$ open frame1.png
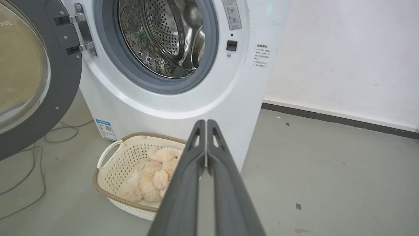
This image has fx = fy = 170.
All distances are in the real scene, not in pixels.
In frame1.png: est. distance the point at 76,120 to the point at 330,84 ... 131 cm
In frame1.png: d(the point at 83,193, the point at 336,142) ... 111 cm
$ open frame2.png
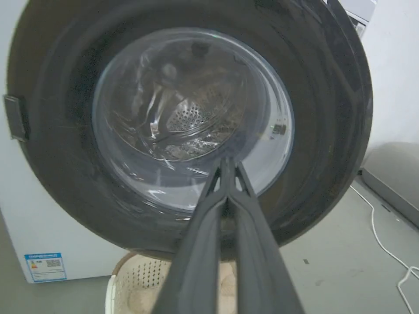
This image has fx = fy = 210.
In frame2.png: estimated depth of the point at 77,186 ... 36 cm
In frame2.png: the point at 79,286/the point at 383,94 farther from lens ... The point at 383,94
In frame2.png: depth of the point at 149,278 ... 55 cm
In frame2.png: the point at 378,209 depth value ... 114 cm
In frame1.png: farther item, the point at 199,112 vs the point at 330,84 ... The point at 330,84
